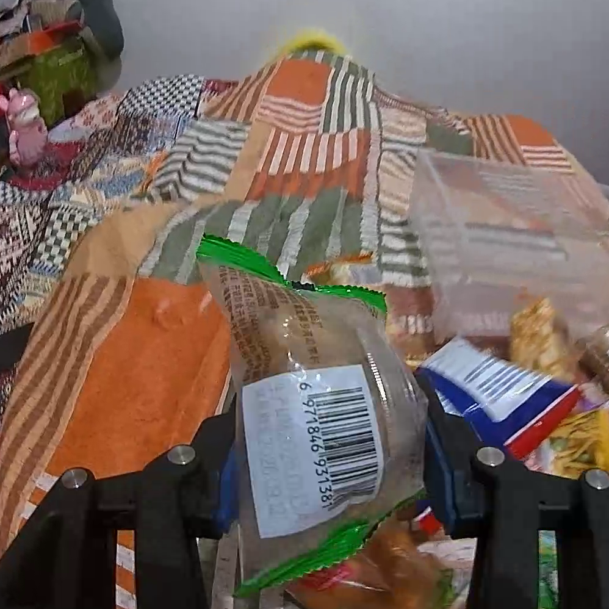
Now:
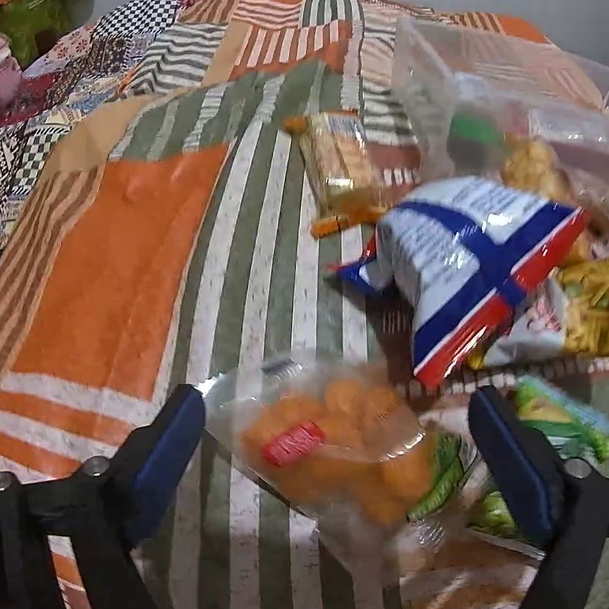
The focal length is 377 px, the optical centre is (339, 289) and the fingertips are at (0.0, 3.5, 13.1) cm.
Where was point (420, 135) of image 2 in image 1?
[433, 276]
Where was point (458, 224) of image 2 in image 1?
[465, 404]
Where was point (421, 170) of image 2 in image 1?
[434, 317]
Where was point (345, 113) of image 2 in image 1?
[365, 260]
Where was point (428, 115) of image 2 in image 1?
[441, 251]
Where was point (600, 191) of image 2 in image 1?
[596, 334]
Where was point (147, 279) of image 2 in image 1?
[182, 415]
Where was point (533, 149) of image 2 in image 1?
[540, 308]
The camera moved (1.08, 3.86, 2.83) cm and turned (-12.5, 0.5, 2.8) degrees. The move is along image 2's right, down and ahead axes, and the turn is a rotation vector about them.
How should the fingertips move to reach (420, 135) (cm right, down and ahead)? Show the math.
In image 1: (433, 276)
Lens distortion: too large to triangulate
Depth by eye ~ 23.9 cm
Right of the camera ~ 5.5 cm
Down from the camera ~ -10.6 cm
From the fingertips = (right, down, depth) - fingertips = (5.5, -10.6, 23.9) - (0.0, 3.5, 13.1) = (5.5, -14.1, 10.8) cm
Between the fingers? no
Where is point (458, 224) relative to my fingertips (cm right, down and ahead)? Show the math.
In image 1: (465, 404)
Lens distortion: too large to triangulate
Depth by eye ~ 13.7 cm
Right of the camera ~ 4.5 cm
Down from the camera ~ -2.5 cm
From the fingertips = (right, down, depth) - fingertips = (4.5, -2.5, 13.7) - (0.0, 3.5, 13.1) = (4.5, -6.0, 0.6) cm
Between the fingers? no
